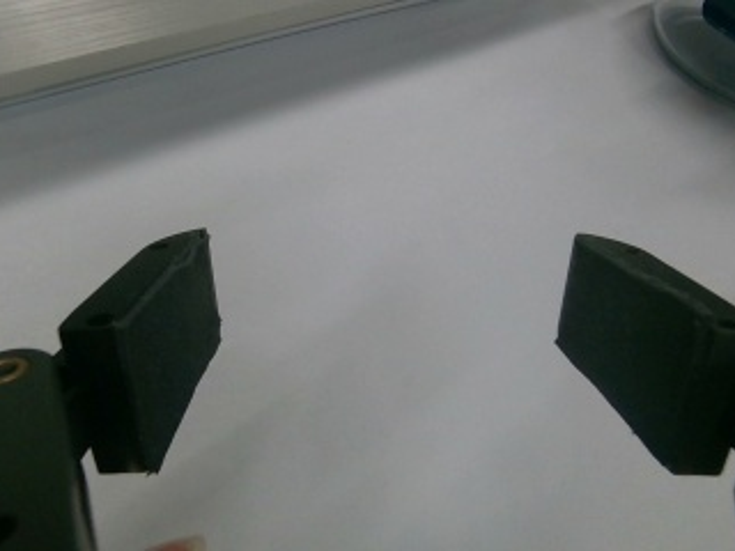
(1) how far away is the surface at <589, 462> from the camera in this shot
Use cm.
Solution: 16 cm
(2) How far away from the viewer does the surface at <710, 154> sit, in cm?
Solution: 27 cm
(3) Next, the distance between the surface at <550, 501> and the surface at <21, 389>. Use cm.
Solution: 15 cm
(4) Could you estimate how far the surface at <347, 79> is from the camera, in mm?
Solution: 239 mm
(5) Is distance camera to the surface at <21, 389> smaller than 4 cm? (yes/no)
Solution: No
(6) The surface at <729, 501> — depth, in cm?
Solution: 17 cm
